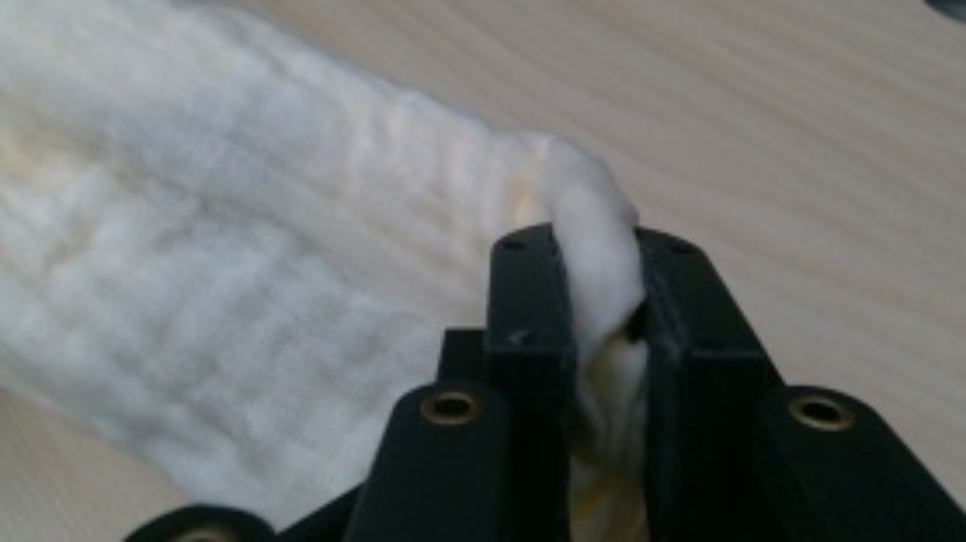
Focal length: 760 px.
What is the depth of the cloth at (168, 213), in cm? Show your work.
Actual span: about 5.5 cm
Edge pixels: (83, 417), (249, 20)
Span in the image = sqrt((249 - 83)^2 + (417 - 20)^2) = 430 px
Depth = focal length * actual span / span in the image = 760 * 5.5 / 430 = 9.7 cm
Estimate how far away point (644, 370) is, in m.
0.087
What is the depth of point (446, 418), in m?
0.068
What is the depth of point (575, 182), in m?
0.102
